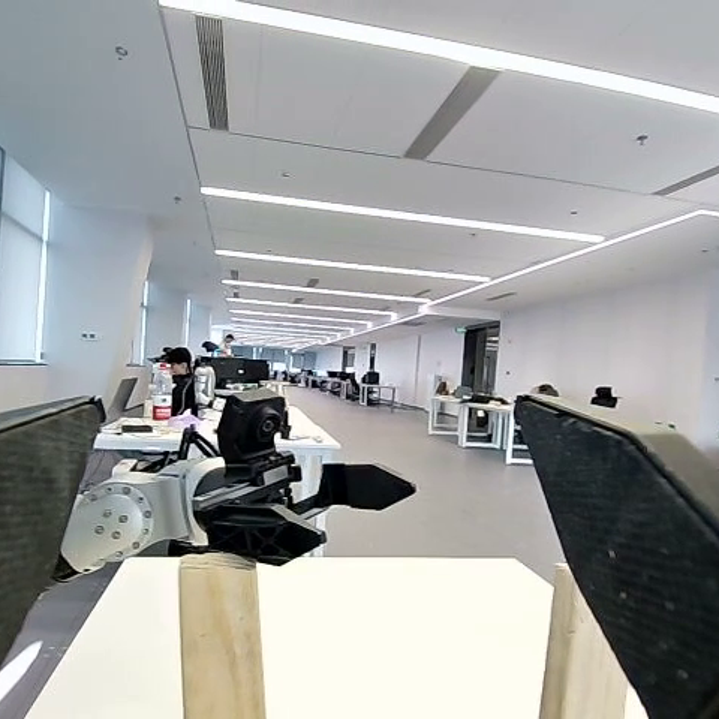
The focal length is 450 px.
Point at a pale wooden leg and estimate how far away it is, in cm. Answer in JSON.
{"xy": [220, 647], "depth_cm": 24.5}
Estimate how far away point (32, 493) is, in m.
0.07
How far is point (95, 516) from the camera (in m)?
0.33
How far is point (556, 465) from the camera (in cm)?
8.0
